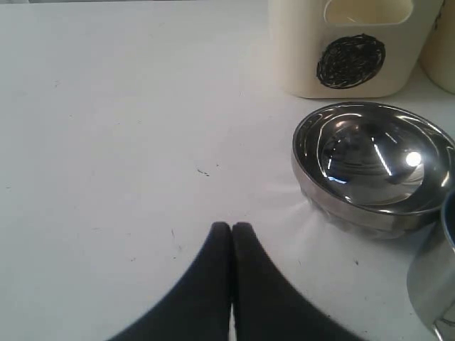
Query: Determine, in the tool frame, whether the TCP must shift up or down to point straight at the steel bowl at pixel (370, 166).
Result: down
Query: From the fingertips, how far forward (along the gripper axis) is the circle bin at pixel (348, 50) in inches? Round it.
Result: 10
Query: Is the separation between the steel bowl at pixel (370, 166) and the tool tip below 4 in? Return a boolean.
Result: False
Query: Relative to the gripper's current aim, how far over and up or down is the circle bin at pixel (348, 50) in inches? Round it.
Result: right 5; up 2
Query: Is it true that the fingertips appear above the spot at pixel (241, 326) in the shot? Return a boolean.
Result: True
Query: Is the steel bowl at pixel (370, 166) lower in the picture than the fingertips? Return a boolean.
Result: False
